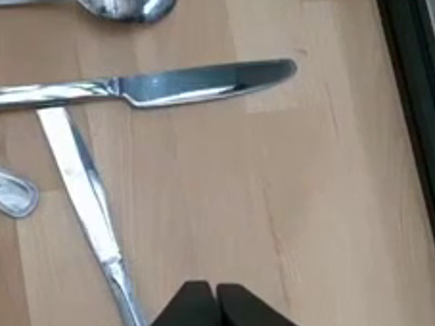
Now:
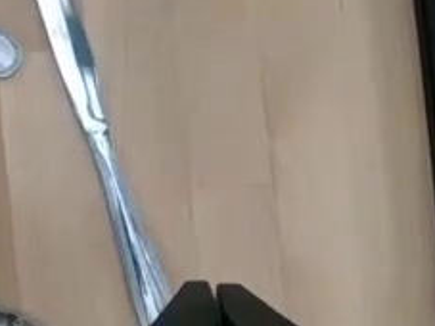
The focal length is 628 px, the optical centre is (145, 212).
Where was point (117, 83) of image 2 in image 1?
[128, 214]
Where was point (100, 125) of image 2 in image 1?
[115, 255]
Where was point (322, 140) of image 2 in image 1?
[330, 252]
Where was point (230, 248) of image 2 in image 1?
out of view
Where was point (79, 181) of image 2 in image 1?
[97, 309]
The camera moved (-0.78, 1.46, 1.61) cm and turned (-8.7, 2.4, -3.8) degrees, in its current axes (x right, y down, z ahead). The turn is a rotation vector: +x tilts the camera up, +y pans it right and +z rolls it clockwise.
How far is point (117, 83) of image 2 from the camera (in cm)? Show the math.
In image 1: (128, 214)
Lens distortion: small
Corrected for the turn = (128, 214) rotated by (8.7, -2.4, 3.8) degrees = (104, 116)
Shift in y = 116 - 83 = 33 px
Pixels from centre = 116 - 212 = -96 px
Depth = (focal length * move down - pixels from centre * move ahead) / shift = (628 * 1.46 - (-96) * 1.61) / 33 = (916.88 - (-154.56)) / 33 = 1071.44 / 33 = 32.5 cm
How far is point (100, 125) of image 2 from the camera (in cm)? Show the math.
In image 1: (115, 255)
Lens distortion: small
Corrected for the turn = (115, 255) rotated by (8.7, -2.4, 3.8) degrees = (89, 157)
Shift in y = 157 - 125 = 32 px
Pixels from centre = 157 - 212 = -55 px
Depth = (focal length * move down - pixels from centre * move ahead) / shift = (628 * 1.46 - (-55) * 1.61) / 32 = (916.88 - (-88.55)) / 32 = 1005.43 / 32 = 31.4 cm
